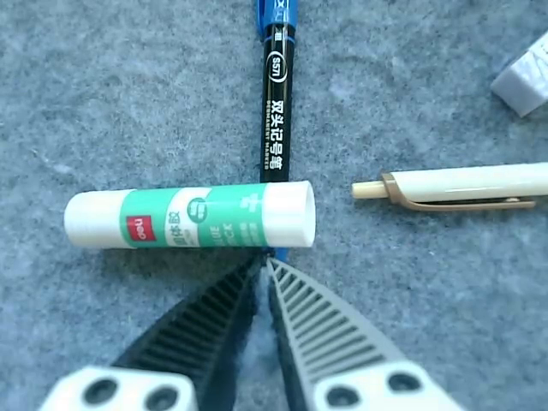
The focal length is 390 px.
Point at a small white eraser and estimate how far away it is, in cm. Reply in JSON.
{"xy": [524, 81], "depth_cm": 12.7}
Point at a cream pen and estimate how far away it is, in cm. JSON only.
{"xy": [462, 186], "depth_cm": 12.6}
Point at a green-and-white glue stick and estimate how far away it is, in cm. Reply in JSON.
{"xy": [189, 217], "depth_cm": 11.8}
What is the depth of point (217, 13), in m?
0.15
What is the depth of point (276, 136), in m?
0.14
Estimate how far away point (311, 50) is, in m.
0.14
